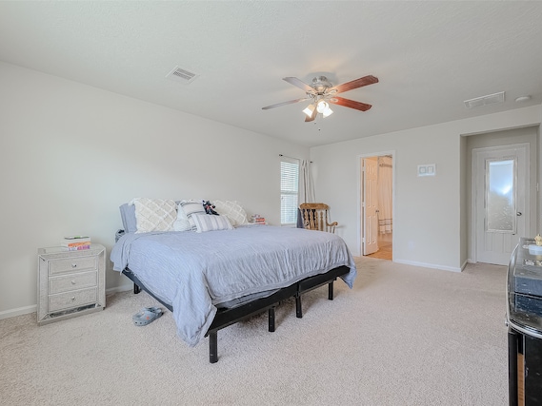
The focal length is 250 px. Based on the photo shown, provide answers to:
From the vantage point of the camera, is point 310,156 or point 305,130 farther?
point 310,156

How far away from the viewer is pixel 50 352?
1.86 m

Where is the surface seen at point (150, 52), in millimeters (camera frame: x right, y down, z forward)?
(-1105, -1371, 2275)

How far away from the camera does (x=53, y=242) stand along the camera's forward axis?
2695mm

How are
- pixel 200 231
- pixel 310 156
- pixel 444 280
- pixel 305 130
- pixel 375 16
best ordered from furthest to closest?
pixel 310 156
pixel 305 130
pixel 444 280
pixel 200 231
pixel 375 16

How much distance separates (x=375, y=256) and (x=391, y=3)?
4685mm

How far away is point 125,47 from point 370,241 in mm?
5409

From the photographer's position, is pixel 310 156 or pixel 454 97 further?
pixel 310 156

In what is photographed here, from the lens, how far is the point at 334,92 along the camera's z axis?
251 cm

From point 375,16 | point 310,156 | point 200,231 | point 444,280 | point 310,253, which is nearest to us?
point 375,16

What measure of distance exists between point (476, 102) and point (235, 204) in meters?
3.65

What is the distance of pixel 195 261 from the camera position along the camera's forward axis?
1.75m

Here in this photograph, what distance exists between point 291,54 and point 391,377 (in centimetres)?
263

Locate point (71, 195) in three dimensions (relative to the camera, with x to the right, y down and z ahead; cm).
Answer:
(-227, -9, 281)

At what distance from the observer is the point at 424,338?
2.18 metres

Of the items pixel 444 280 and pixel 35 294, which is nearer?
pixel 35 294

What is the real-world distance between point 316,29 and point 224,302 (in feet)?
7.17

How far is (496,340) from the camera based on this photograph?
2.16m

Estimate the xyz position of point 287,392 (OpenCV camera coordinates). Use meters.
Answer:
(0.10, 1.15, 1.55)

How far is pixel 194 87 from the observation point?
2.98 metres

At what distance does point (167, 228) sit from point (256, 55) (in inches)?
87.1

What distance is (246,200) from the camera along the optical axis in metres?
4.72

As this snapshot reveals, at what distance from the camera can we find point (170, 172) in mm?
3654
